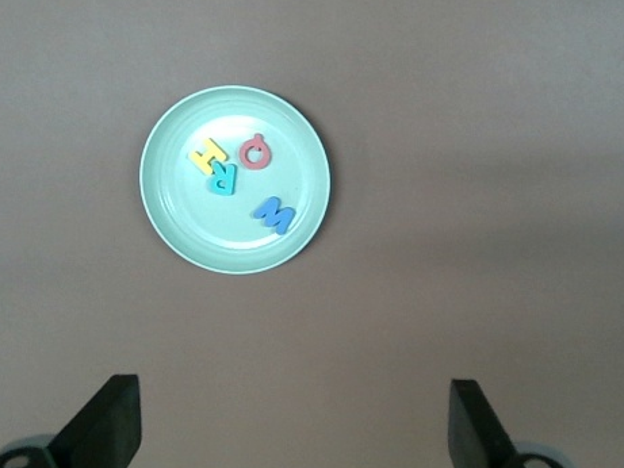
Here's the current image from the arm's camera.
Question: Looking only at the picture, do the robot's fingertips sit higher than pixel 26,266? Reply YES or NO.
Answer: NO.

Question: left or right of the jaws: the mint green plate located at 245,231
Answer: Left.

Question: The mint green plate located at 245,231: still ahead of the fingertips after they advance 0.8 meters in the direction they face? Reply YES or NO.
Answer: NO.

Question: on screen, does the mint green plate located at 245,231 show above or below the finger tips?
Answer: Above.

